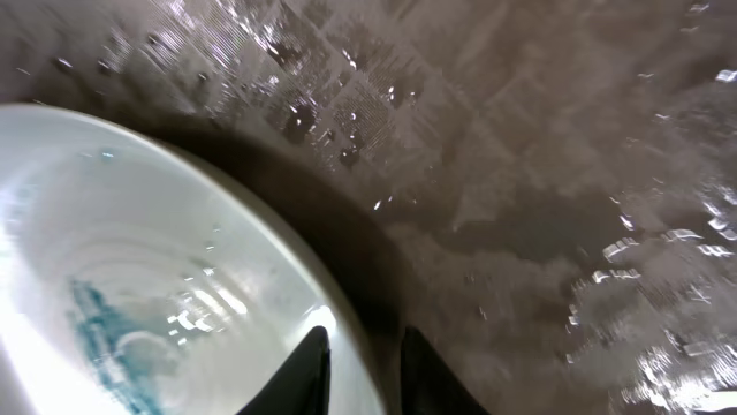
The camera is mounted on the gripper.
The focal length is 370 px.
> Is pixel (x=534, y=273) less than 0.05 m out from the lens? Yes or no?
no
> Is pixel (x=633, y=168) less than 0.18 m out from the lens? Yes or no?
yes
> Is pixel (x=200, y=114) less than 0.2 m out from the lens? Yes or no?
yes
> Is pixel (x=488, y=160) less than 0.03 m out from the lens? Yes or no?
no
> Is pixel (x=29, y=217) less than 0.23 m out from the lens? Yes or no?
yes
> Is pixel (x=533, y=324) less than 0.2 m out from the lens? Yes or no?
yes
